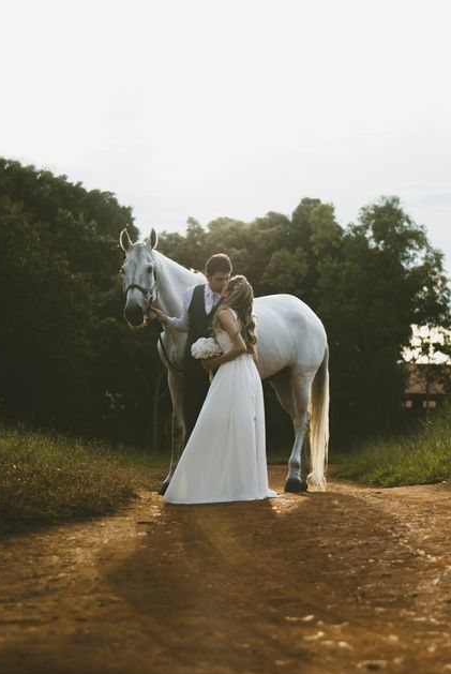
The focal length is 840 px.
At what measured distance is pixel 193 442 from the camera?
28.2 feet

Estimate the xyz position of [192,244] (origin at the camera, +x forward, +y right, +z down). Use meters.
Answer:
(39.45, -1.56, -4.34)

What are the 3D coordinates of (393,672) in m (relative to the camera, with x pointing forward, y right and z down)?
(3.31, 0.66, 1.32)

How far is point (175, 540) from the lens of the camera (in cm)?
635

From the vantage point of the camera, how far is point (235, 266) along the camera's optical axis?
1544 inches

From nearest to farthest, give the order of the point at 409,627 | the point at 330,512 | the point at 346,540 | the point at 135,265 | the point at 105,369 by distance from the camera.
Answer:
1. the point at 409,627
2. the point at 346,540
3. the point at 330,512
4. the point at 135,265
5. the point at 105,369

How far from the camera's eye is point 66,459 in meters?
10.2

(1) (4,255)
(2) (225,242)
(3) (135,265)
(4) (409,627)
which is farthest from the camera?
(2) (225,242)

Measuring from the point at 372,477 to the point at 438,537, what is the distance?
8.22 meters

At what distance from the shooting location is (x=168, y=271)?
9.68 meters

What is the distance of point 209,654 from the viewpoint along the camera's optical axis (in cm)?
351

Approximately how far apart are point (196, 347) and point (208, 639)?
5.31 m

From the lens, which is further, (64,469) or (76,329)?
(76,329)

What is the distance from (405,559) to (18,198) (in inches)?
1118

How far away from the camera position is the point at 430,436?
16.0 m

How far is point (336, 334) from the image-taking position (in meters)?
36.7

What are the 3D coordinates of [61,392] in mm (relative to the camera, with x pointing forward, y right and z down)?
(26428, -5159, 1752)

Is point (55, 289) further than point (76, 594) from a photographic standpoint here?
Yes

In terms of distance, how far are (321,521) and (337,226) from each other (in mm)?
35828

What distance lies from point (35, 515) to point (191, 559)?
205 cm

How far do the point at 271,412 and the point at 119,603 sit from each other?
2989 centimetres

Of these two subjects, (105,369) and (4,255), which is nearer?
(4,255)

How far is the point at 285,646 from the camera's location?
3631 millimetres
